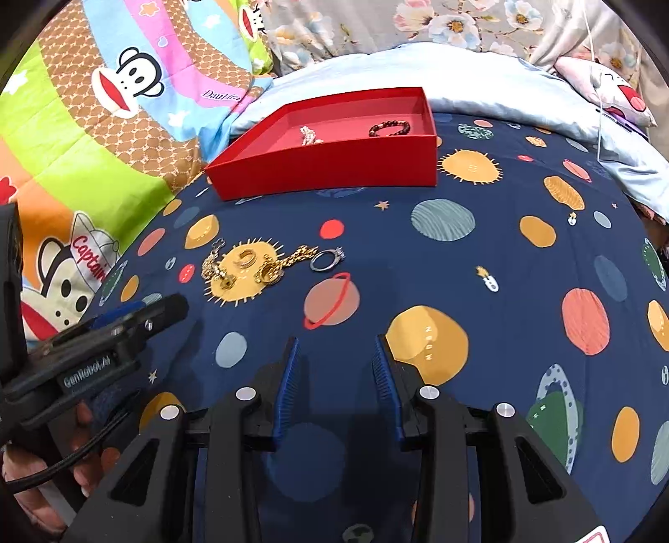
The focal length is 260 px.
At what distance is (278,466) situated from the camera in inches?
4.13

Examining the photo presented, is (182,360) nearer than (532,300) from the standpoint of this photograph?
No

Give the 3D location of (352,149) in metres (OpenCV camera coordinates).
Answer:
(0.014, -0.109, 0.195)

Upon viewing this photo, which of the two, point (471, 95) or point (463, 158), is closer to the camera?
point (463, 158)

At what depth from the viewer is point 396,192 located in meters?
0.211

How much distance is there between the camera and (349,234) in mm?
193

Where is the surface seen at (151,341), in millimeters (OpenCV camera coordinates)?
(-155, 51, 173)

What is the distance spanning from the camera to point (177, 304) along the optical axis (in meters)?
0.142

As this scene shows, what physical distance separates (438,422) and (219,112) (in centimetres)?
62.2

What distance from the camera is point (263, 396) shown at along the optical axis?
0.251 feet

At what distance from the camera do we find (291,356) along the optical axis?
0.325 ft

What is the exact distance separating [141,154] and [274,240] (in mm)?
377

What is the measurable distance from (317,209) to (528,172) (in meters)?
0.228

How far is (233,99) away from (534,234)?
0.657 metres

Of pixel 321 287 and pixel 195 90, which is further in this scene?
pixel 195 90

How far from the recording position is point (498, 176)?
20.3 cm

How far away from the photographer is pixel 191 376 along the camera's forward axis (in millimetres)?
147
